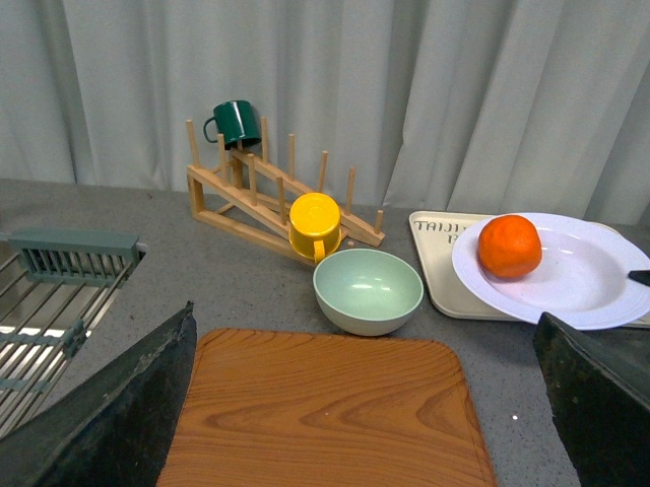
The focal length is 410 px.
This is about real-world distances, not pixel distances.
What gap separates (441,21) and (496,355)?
0.48 meters

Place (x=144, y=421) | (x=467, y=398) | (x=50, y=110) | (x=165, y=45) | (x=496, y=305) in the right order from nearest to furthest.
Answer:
(x=144, y=421) < (x=467, y=398) < (x=496, y=305) < (x=165, y=45) < (x=50, y=110)

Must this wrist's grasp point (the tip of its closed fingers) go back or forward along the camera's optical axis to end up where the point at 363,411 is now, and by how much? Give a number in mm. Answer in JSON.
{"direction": "forward", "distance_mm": 303}

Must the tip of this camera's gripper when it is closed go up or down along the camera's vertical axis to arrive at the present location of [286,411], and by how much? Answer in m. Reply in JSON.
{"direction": "down", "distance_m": 0.141}

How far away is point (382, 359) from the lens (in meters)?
0.46

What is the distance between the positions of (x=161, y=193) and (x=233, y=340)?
0.44 metres

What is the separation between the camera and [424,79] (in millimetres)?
647

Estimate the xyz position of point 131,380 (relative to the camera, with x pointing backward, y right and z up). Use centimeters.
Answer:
(-7.2, -3.4, -2.3)

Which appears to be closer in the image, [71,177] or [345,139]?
[345,139]

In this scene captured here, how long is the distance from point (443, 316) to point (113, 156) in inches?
25.94

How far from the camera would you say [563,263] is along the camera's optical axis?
575mm

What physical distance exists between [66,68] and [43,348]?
48.8 cm

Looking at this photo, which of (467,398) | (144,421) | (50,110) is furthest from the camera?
(50,110)

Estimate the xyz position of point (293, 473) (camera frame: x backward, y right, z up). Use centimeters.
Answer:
(-35.0, -2.7, -19.4)

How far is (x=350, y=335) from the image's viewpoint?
50.1cm

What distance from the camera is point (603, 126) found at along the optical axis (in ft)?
2.26

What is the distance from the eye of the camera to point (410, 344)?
48.5cm

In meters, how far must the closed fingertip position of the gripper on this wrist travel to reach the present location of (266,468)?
0.31

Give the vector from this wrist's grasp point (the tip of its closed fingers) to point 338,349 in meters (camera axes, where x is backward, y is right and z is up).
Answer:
(-0.368, 0.006, -0.097)

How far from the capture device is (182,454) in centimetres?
35.9

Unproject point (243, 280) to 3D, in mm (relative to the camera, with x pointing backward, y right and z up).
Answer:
(-582, -116, -44)

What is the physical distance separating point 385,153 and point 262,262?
30.9 cm

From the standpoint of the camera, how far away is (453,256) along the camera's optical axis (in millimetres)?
539

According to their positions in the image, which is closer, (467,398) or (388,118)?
(467,398)

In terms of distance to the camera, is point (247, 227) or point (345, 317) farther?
point (247, 227)

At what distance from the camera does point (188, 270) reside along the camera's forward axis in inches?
23.44

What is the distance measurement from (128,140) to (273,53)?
0.32m
